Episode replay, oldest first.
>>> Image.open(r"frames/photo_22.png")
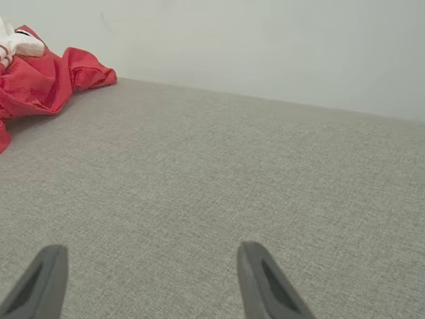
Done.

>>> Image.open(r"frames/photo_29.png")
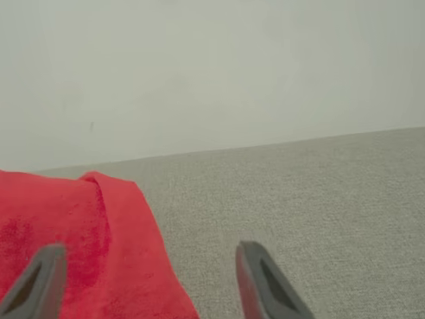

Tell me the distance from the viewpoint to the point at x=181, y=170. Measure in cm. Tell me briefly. Approximately 41.0 cm.
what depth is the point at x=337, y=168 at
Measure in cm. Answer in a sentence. It's about 38.9 cm away.
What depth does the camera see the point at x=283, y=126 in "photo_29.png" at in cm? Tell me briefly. Close to 62.7 cm.
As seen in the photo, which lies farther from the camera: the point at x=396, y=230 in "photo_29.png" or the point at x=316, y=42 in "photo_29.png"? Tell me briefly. Looks like the point at x=316, y=42 in "photo_29.png".
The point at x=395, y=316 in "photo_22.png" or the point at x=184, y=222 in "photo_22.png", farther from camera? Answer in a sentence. The point at x=184, y=222 in "photo_22.png" sits farther back.
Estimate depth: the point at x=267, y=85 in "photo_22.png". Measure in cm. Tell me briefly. Somewhere near 58.7 cm.
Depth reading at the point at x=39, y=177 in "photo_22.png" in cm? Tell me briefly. About 30.8 cm from the camera.
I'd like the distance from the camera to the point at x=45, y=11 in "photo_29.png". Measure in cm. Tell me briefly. 55.9 cm or so.
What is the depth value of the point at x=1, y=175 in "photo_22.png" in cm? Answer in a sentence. It's about 31.9 cm away.
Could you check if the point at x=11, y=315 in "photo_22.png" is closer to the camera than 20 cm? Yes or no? yes
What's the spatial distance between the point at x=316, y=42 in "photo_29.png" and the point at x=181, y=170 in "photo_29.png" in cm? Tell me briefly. approx 29.0 cm
